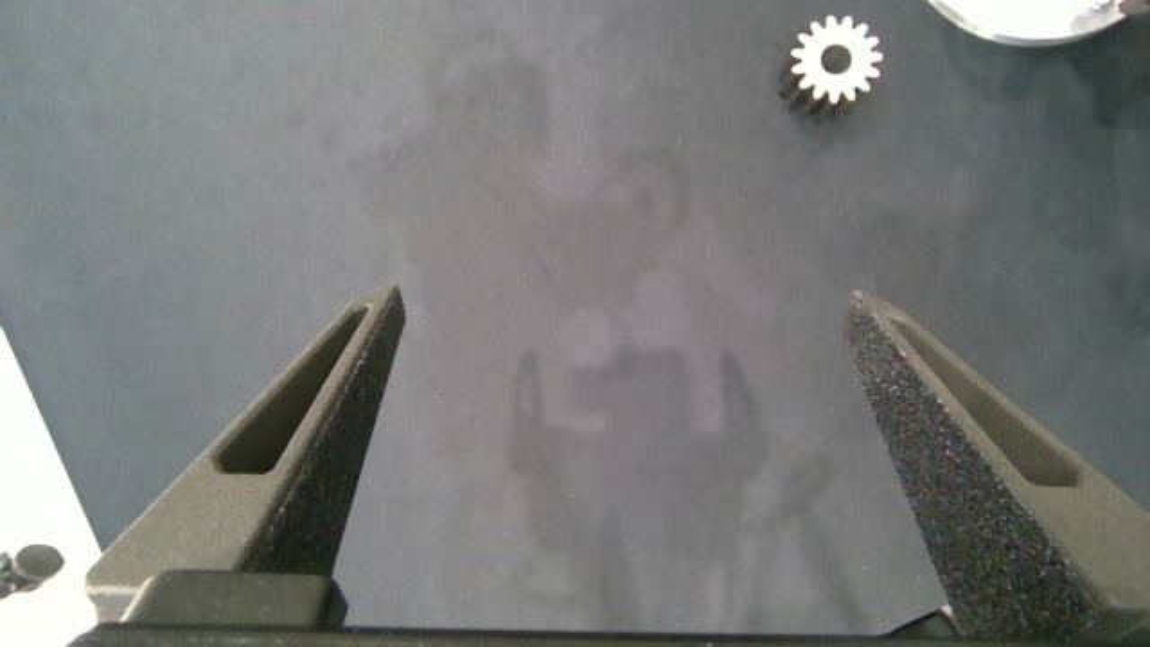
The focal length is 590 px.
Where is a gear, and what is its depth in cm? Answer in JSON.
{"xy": [829, 72], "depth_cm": 27.9}
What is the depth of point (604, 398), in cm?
31.2
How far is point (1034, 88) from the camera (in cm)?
29.5
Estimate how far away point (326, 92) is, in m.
0.32
